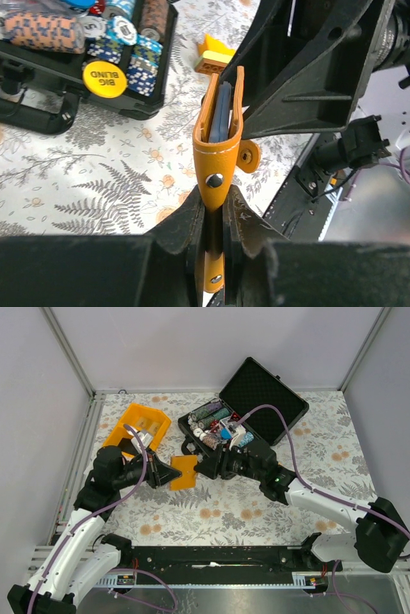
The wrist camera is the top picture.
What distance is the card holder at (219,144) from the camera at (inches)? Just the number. 3.7
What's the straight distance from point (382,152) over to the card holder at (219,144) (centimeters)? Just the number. 47.2
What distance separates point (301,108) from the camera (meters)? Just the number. 0.178
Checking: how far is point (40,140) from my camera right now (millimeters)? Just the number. 337
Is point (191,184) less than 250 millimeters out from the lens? No
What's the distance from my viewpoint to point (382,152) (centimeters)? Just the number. 45.8
